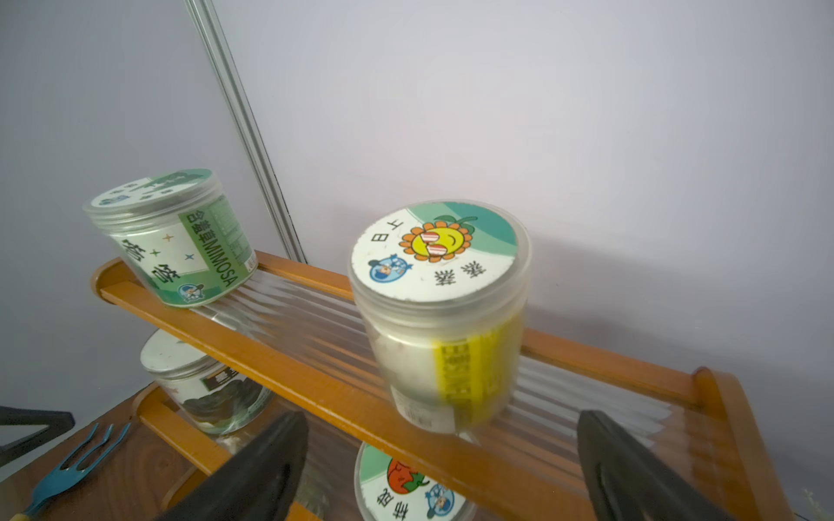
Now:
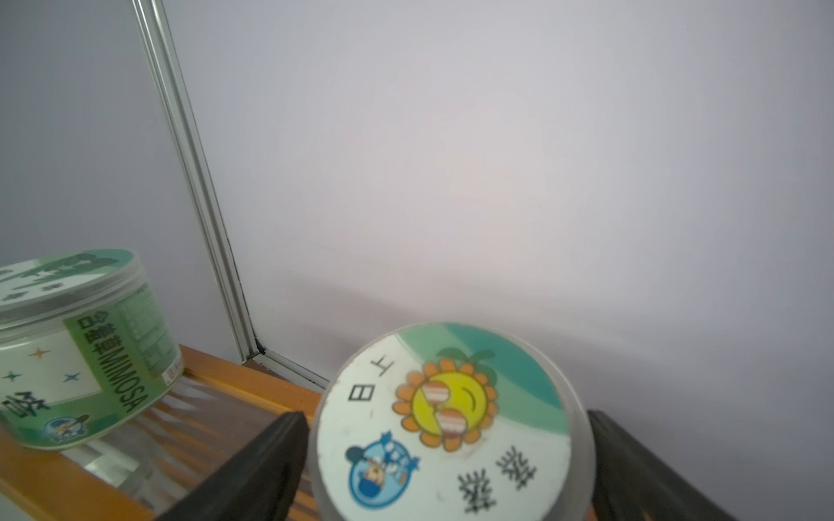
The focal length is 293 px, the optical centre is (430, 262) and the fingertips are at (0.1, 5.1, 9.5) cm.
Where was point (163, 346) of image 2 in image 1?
[242, 243]
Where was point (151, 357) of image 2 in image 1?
[235, 249]
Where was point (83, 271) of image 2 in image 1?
[182, 182]
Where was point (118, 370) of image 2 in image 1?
[216, 255]
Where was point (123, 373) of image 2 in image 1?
[219, 258]
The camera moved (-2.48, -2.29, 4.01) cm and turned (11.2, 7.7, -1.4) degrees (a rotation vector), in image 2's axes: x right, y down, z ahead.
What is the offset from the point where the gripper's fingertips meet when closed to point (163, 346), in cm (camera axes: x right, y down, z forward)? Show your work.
Same point in image 1: (242, 243)
Lens distortion: small, but non-square pixels can throw off triangulation
Depth by eye ≈ 17.9 cm
Right of the camera ≈ -16.4 cm
Down from the camera ≈ 4.8 cm
From the fingertips = (right, down, depth) − fingertips = (-16.4, 4.8, 17.9) − (0.1, 5.1, 9.5) = (-16.5, -0.3, 8.4) cm
Is that point where the fingertips would close? no
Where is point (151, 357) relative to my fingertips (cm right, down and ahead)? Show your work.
Same point in image 1: (235, 249)
Lens distortion: small, but non-square pixels can throw off triangulation
Depth by eye ≈ 17.1 cm
Right of the camera ≈ -16.4 cm
Down from the camera ≈ 5.2 cm
From the fingertips = (right, down, depth) − fingertips = (-16.4, 5.2, 17.1) − (0.1, 5.1, 9.5) = (-16.5, 0.1, 7.6) cm
Is that point where the fingertips would close? no
